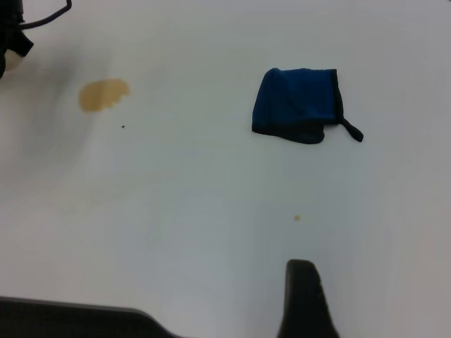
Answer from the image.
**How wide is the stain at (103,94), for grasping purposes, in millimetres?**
approx. 72 millimetres

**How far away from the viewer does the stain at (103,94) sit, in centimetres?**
approx. 62.3 centimetres

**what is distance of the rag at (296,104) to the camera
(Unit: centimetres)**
approx. 60.0 centimetres

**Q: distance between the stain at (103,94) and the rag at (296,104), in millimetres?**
approx. 277 millimetres

